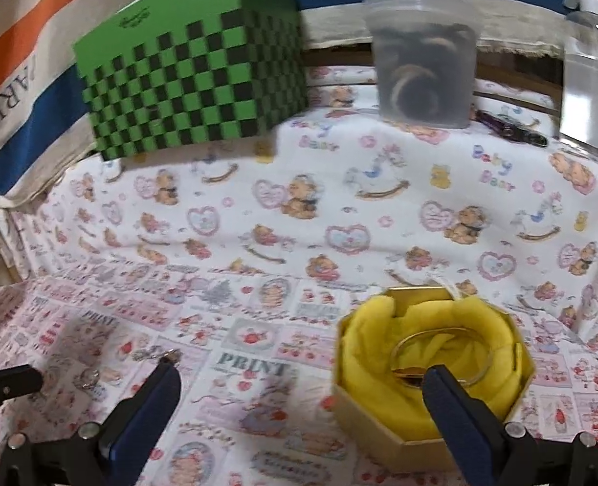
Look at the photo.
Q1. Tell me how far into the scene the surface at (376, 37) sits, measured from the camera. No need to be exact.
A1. Approx. 186mm.

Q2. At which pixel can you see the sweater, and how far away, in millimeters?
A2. Sweater not found.

